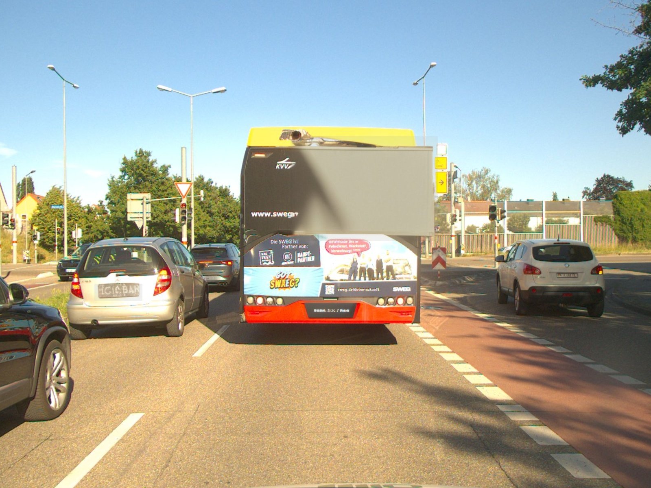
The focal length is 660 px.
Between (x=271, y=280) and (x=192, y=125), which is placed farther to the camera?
(x=192, y=125)

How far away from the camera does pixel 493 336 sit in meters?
10.6

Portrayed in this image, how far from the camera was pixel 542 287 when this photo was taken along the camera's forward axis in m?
13.2

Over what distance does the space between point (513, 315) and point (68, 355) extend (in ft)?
32.6

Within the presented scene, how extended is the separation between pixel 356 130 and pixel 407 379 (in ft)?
11.4

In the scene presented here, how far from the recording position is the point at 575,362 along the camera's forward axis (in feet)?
27.9

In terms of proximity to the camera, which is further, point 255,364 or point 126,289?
point 126,289

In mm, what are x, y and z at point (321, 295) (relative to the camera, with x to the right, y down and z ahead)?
(-60, 672, 9049)

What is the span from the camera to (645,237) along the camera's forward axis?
64.1 meters

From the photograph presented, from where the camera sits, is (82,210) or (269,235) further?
(82,210)

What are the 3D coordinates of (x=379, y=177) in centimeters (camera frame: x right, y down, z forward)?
(74, -88, 900)

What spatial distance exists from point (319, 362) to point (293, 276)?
1270mm

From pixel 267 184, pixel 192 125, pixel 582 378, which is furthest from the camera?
pixel 192 125

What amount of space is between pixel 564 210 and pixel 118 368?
208ft

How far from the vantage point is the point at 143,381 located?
7364 mm

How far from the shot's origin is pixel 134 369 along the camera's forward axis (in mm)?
8084

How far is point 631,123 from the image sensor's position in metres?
15.2

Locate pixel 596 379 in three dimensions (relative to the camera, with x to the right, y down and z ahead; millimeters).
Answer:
(3084, 1469, 7431)

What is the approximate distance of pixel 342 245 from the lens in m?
9.14

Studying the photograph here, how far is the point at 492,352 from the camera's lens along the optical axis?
9.13 metres

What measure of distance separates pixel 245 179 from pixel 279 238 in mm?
892

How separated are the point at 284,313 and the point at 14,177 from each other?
4078 cm

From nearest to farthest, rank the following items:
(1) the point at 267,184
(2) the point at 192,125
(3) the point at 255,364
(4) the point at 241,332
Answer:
(3) the point at 255,364 < (1) the point at 267,184 < (4) the point at 241,332 < (2) the point at 192,125
